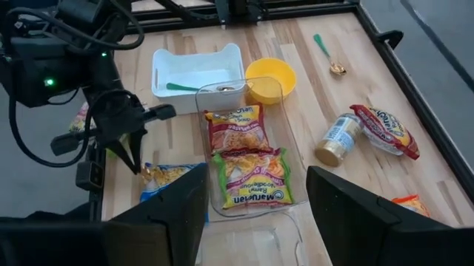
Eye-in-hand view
The forward distance from the fingertips along the gripper's axis to the red-and-yellow ramen packet at (238, 135) is 345 millimetres.
Lining my fingers up with the red-and-yellow ramen packet at (238, 135) takes a sideways move of 10 millimetres left.
